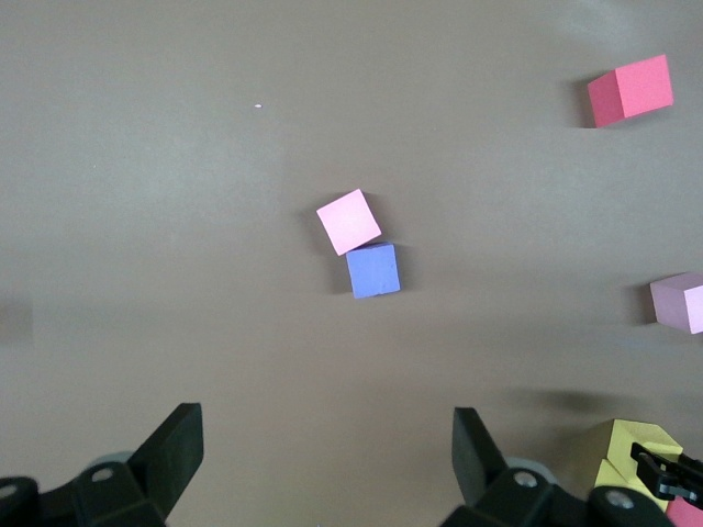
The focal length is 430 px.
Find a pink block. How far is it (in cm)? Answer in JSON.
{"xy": [349, 224], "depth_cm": 52.1}
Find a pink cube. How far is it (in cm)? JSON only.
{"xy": [633, 90], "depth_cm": 50.5}
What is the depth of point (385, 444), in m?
0.623
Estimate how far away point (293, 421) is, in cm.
61.6
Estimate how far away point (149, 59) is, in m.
0.551
